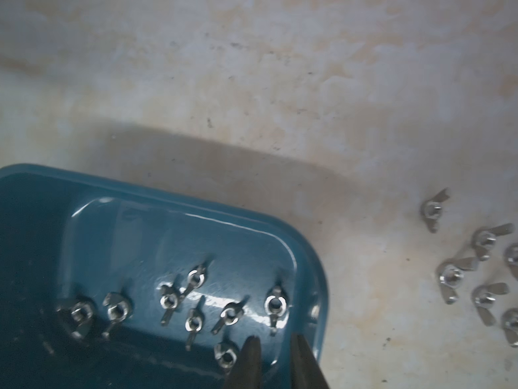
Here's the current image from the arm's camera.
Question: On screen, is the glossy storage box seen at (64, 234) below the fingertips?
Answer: No.

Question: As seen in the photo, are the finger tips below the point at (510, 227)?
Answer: Yes.

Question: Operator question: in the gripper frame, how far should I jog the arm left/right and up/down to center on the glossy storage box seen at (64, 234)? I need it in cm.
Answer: 20 cm left, 2 cm down.

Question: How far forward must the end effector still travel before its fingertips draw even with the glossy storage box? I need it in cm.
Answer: About 11 cm.

